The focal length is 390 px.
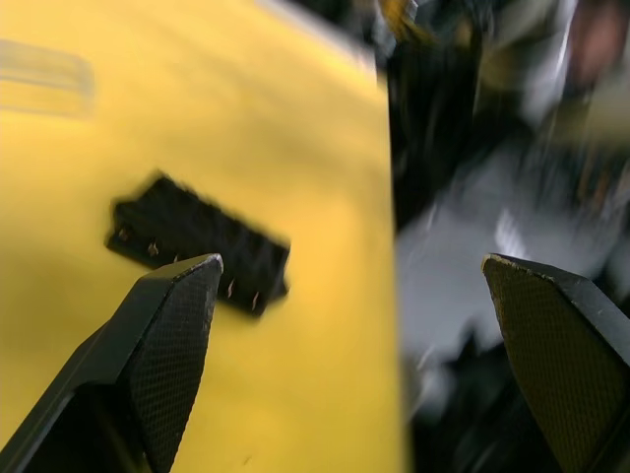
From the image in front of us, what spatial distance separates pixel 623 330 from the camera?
62 millimetres

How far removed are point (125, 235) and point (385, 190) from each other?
0.843ft

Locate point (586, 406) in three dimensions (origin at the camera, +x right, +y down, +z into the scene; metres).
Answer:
(0.045, 0.028, 0.064)

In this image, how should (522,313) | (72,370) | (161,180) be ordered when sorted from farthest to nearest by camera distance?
1. (161,180)
2. (522,313)
3. (72,370)

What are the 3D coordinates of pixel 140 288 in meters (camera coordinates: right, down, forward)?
(-0.033, 0.010, 0.072)

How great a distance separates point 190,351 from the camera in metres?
0.079

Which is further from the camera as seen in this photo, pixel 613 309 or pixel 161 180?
pixel 161 180

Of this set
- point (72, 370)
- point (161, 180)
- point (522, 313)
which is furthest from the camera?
point (161, 180)

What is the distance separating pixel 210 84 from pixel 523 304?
32.7 cm

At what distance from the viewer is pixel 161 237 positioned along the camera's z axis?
7.79 inches

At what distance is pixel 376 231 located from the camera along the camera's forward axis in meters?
0.335

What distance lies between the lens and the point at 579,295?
0.228 feet

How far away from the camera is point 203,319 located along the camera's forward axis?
88 millimetres

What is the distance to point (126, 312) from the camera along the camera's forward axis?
66 millimetres

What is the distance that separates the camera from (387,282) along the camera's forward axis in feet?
0.988

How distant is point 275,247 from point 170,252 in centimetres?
6.1

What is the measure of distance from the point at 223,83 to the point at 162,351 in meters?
0.332

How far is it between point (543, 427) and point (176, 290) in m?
0.076

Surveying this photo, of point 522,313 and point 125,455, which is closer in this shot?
point 125,455

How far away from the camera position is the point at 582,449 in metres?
0.065

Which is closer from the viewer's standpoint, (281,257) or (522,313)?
(522,313)

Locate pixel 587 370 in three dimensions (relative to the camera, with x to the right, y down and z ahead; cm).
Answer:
(4.5, 2.2, 6.3)
